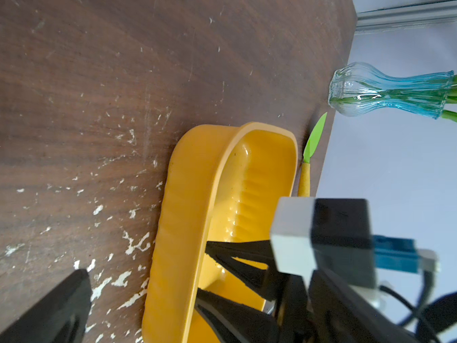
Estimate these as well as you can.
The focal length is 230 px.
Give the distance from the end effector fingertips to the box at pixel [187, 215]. Looks like 7.8 centimetres.
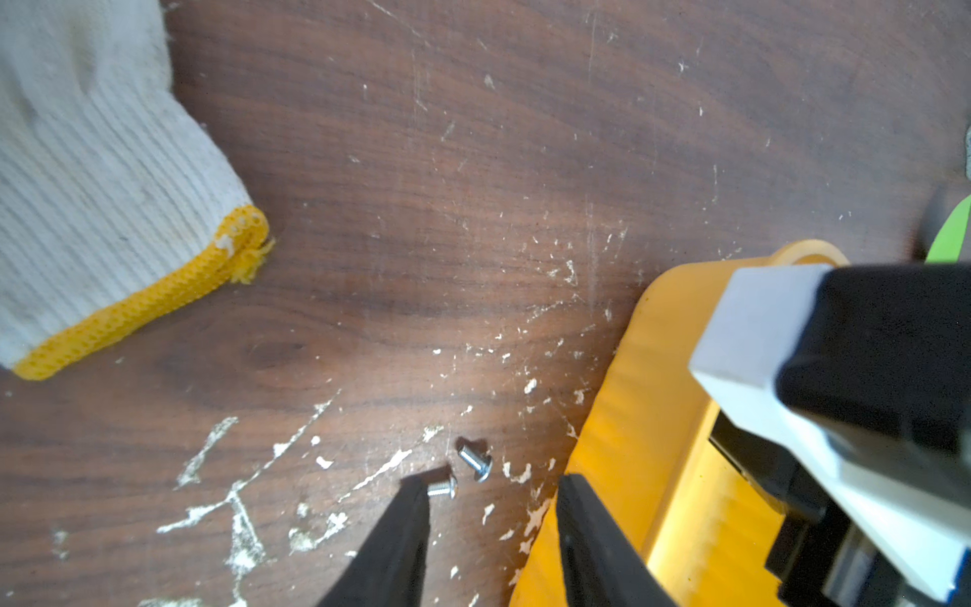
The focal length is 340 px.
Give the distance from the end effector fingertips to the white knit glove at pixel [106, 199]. Looks like 13.1 centimetres.
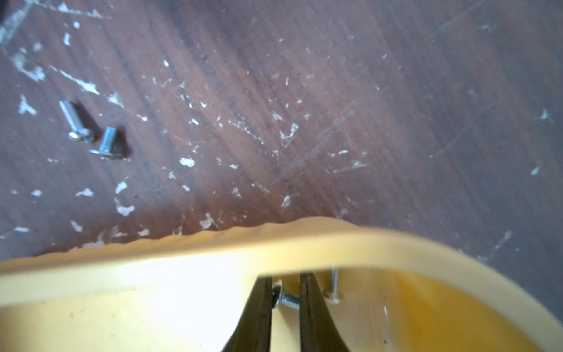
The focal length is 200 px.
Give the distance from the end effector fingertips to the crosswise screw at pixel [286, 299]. Looks like 0.8 centimetres.
